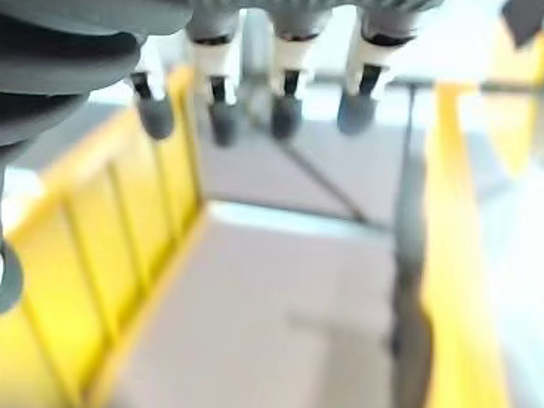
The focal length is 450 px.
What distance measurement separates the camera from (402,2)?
16.5 cm

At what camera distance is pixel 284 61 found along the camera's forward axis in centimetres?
16.2

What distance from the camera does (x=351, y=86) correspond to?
0.177m

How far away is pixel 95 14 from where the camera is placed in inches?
2.24

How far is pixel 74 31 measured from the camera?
6.0 centimetres

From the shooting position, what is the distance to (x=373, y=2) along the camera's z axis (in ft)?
0.507

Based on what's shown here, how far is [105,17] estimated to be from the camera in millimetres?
56

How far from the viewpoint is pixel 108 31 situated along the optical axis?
61 millimetres

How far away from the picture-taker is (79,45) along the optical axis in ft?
0.196
